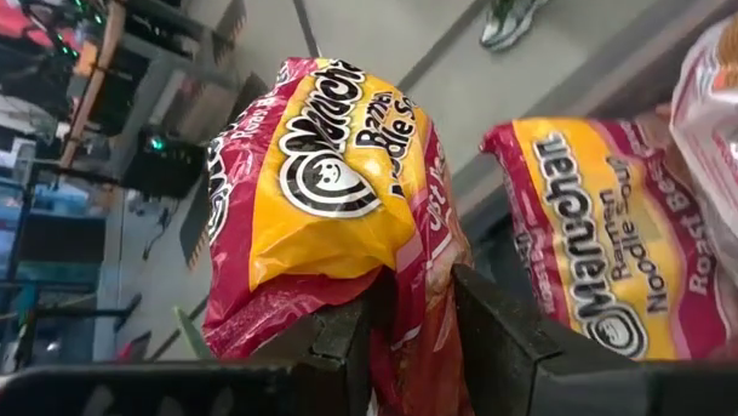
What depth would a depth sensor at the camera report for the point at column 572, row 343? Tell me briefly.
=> 0.06 meters from the camera.
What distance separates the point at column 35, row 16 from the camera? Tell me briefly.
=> 2.37 meters or so.
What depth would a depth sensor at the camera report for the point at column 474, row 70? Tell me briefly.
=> 1.36 meters, roughly.
